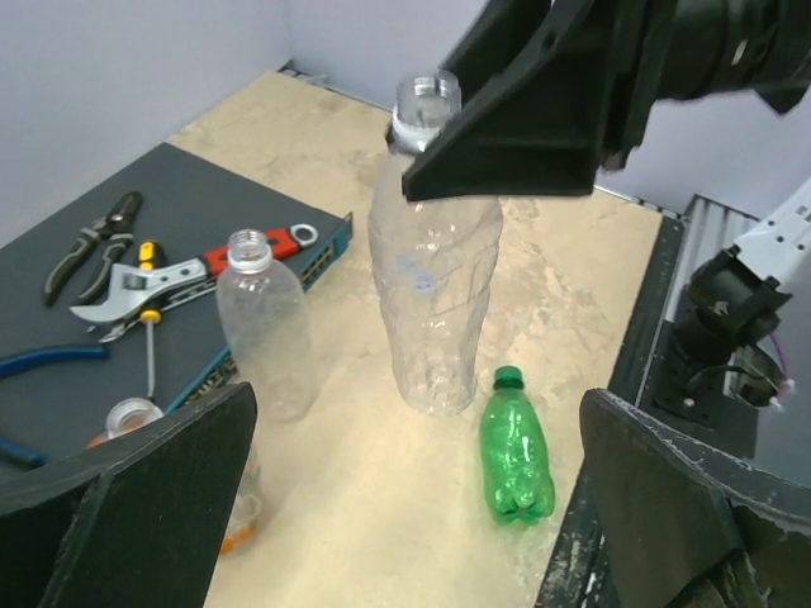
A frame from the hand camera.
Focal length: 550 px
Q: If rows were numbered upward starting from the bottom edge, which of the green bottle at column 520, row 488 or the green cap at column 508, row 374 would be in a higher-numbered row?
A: the green cap
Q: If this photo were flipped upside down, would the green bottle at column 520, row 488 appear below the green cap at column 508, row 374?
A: no
